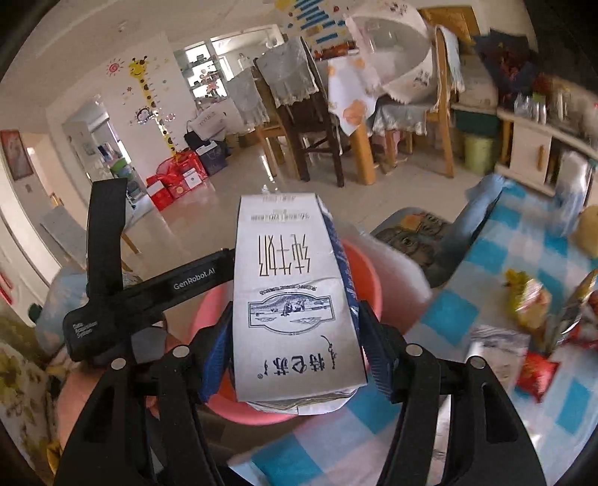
- For a 0.04 m opening, is the white carton located at [295, 346] narrow enough?
- Nope
- If I'm looking through this camera, how far away is the white carton located at [295, 346]? Measure in m. Round it.
- Roughly 0.09 m from the viewpoint.
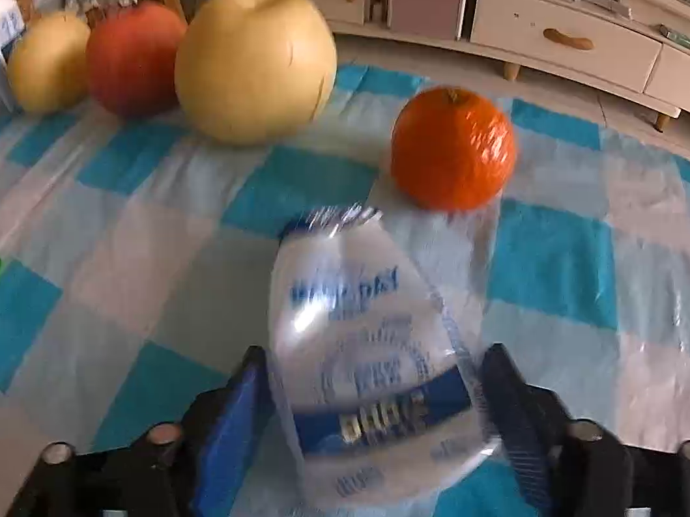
- For a 0.09 m opening, is the crushed white MAGICDAY bottle located at [372, 374] narrow enough?
- Yep
- If I'm looking through this camera, how far away is the red fruit located at [133, 47]? Measure in m. Round it.
- Roughly 0.17 m from the viewpoint.
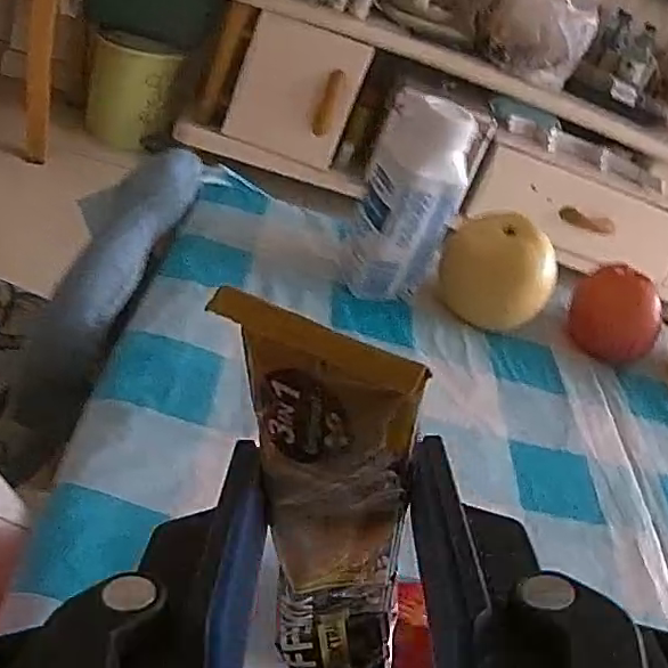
- For a 0.08 m opening, is the white bottle located at [422, 154] narrow enough?
- Yep
- If I'm looking through this camera, how far away is the white bottle located at [422, 154]? Measure in m. Round it.
- Roughly 0.42 m from the viewpoint.
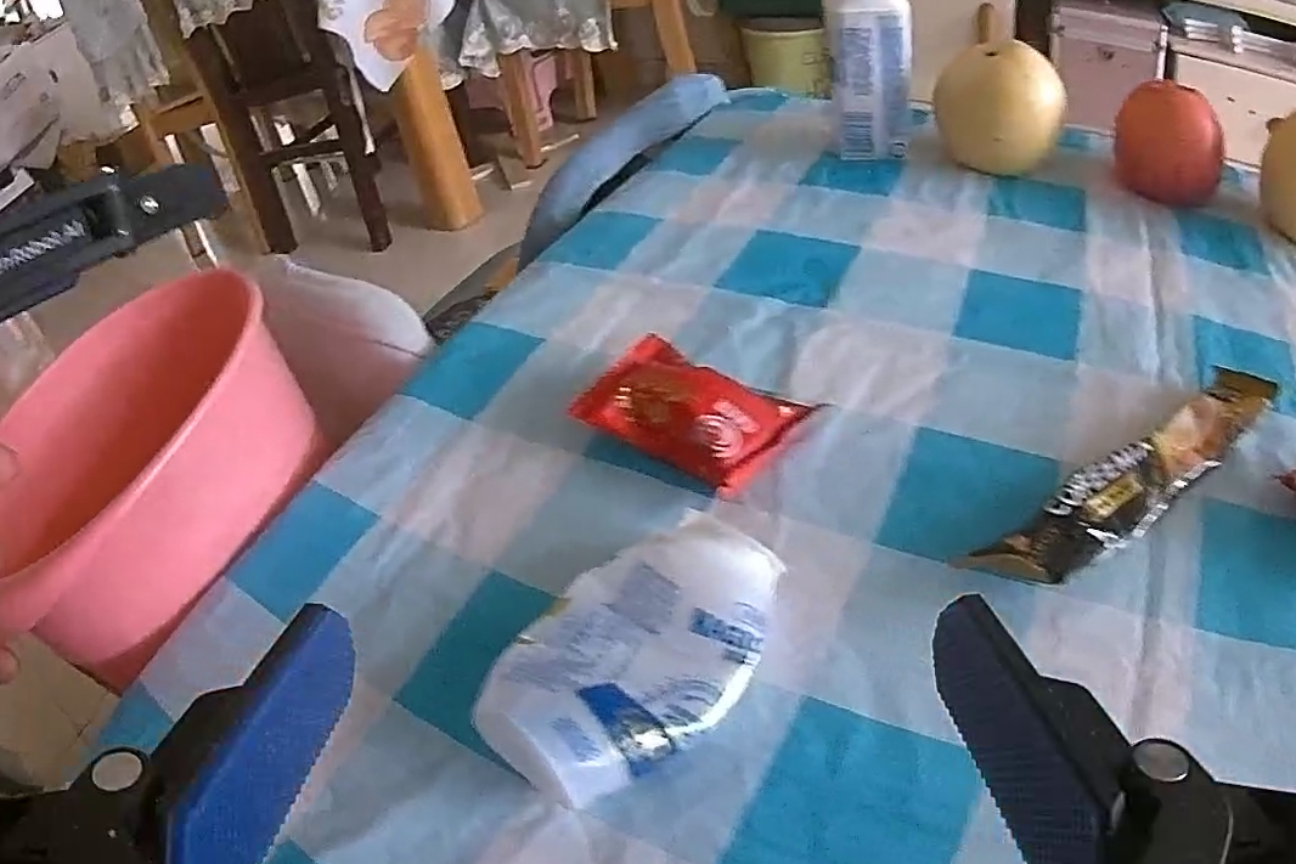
- For a 0.02 m opening, is the red wrapper located at [694, 418] narrow enough?
- Nope
- If I'm looking through this camera, how far away is the pink bin located at [120, 501]? Measure in m. Round it.
- Roughly 0.22 m from the viewpoint.
